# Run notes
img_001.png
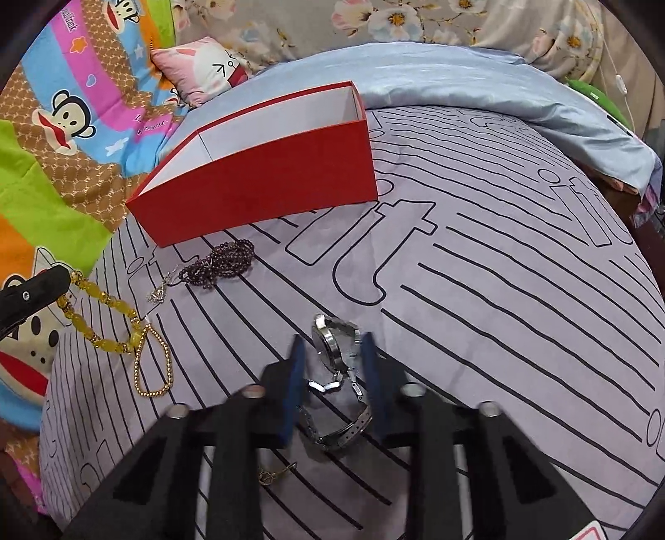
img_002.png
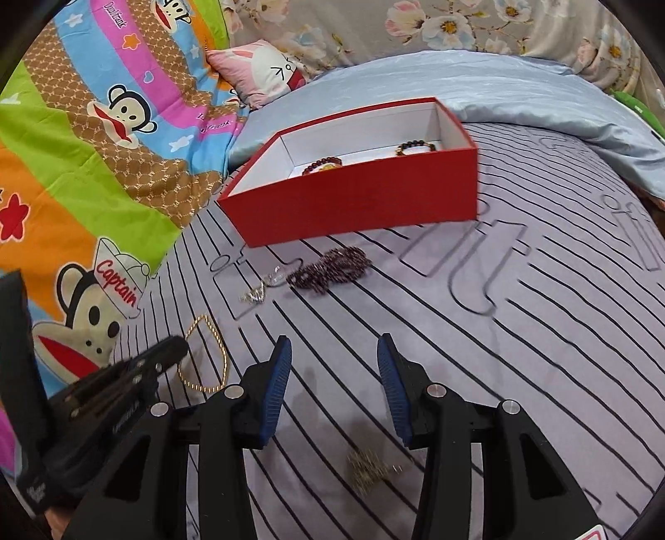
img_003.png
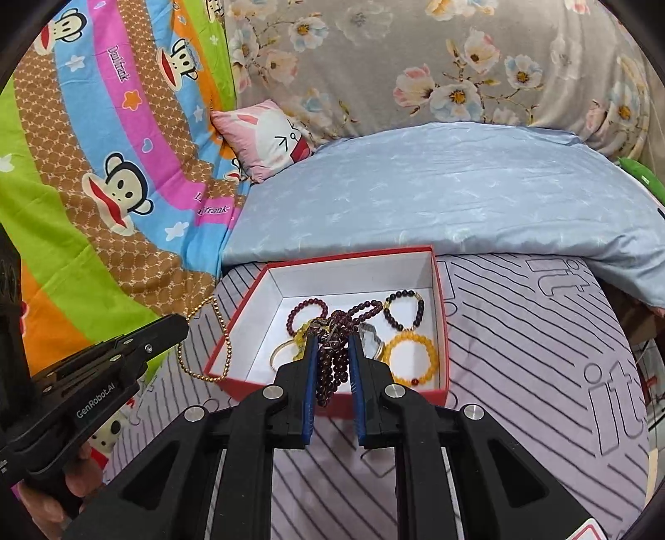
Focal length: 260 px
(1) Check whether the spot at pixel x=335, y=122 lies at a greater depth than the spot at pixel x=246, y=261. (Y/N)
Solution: Y
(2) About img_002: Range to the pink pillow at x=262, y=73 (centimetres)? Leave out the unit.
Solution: 70.6
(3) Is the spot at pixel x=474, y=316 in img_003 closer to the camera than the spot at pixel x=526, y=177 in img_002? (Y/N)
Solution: N
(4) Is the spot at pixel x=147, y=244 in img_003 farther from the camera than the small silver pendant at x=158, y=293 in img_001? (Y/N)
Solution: Y
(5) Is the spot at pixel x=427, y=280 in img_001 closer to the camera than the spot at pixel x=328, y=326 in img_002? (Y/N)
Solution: Y
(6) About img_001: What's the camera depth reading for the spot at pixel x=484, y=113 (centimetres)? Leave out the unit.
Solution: 27.6
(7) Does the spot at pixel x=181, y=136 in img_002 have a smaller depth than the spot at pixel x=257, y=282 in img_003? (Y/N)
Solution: N
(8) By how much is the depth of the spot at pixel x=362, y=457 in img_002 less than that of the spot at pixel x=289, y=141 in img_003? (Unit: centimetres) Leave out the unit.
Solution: 80.3
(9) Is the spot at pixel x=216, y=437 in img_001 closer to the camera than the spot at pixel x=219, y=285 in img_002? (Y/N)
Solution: Y
